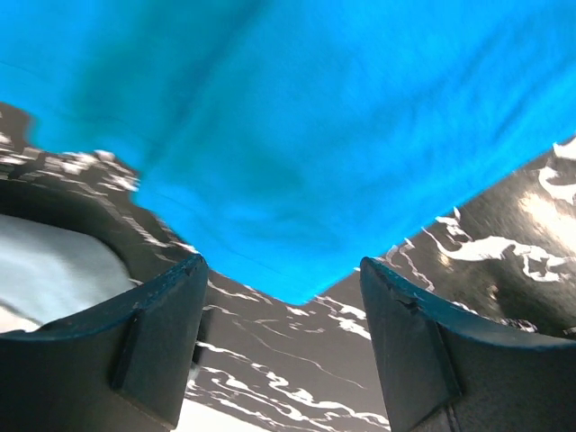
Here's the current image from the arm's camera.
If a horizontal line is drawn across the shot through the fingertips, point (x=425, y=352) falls below it.
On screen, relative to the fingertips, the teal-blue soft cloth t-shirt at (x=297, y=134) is higher.
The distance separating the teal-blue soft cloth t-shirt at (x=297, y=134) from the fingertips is 2.2 inches.
